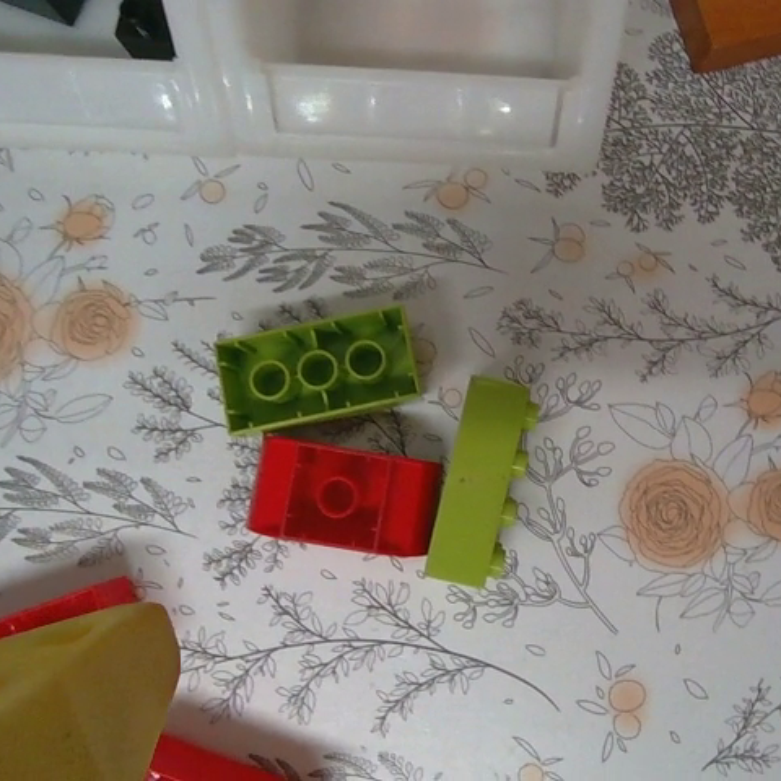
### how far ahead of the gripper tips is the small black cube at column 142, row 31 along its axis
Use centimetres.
The axial distance from the jaws to the small black cube at column 142, row 31 is 18.7 cm.

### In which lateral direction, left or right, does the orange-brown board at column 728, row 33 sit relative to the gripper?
To reach the orange-brown board at column 728, row 33, the hand has to go right.

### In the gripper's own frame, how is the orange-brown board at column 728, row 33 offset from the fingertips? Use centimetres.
The TCP reaches the orange-brown board at column 728, row 33 after a tool-frame translation of 9.0 cm to the right, 9.3 cm up and 19.4 cm forward.

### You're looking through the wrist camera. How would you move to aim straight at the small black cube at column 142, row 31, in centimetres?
Aligning the claw with the small black cube at column 142, row 31 in the tool frame takes 12.1 cm to the left and 9.3 cm up.

